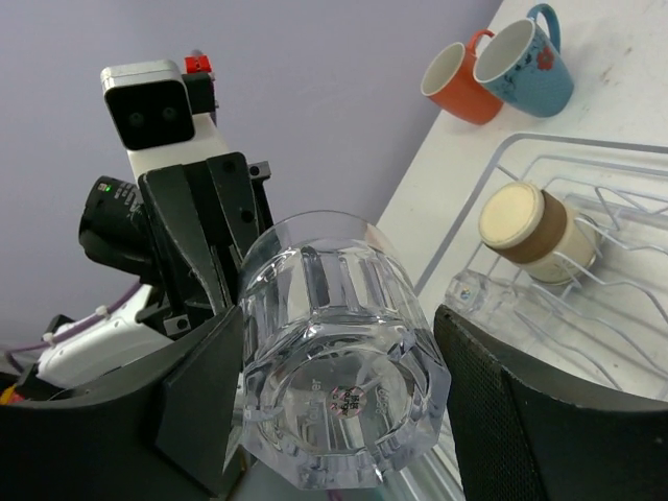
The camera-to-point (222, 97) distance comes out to 63.9 cm.
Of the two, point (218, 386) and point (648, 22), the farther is point (648, 22).
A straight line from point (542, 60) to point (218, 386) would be 49.1 cm long.
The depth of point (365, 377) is 11.4 cm.
